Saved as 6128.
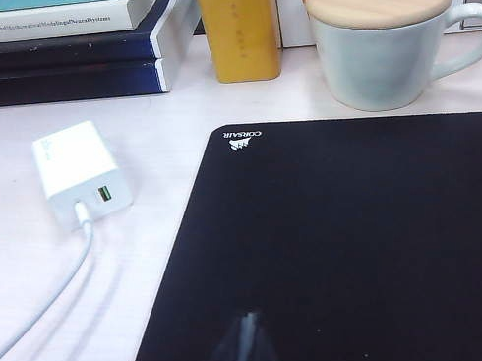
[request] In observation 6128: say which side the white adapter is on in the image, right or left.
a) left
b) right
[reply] a)
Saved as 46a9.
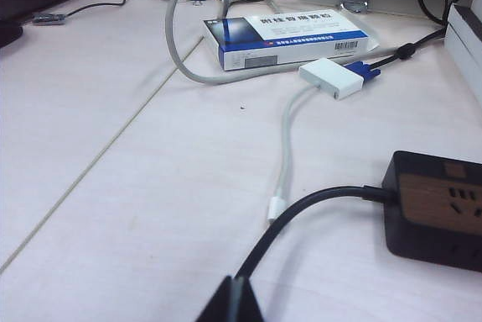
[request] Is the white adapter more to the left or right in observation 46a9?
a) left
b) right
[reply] b)
